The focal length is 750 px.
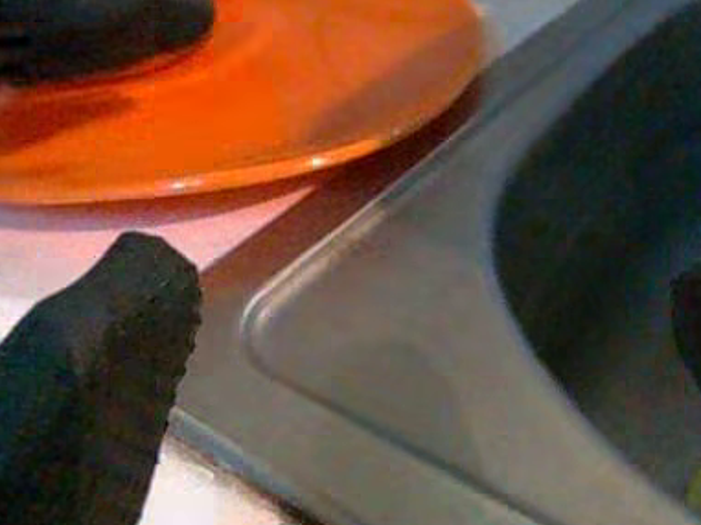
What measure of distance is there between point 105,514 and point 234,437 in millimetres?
64

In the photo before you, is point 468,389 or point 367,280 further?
point 367,280

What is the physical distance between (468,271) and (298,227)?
0.151ft

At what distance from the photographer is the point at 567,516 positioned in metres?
0.121

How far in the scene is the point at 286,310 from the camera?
0.168m

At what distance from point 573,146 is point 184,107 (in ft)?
0.445

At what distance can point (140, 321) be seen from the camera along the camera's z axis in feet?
0.269

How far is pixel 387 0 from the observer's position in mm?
285

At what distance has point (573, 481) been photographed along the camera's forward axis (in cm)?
12.6

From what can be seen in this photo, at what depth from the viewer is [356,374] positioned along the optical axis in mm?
150

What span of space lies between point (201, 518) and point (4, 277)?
0.090 meters

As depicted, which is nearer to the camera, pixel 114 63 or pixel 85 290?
pixel 85 290

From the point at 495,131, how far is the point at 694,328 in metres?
0.147

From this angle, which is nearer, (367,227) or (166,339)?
(166,339)

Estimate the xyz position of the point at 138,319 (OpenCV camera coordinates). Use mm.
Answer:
(-23, 6, 81)

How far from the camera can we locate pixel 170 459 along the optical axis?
0.138 metres

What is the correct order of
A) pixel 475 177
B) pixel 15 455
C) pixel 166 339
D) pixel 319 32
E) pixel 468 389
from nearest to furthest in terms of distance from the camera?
pixel 15 455 < pixel 166 339 < pixel 468 389 < pixel 475 177 < pixel 319 32

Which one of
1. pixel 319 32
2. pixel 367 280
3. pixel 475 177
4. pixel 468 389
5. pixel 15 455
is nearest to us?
pixel 15 455

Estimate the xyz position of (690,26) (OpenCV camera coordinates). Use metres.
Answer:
(0.158, -0.110, 0.329)

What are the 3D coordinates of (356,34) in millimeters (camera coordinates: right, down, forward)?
(2, -85, 272)

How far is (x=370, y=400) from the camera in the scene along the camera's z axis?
145 mm

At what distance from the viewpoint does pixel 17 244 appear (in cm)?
19.3
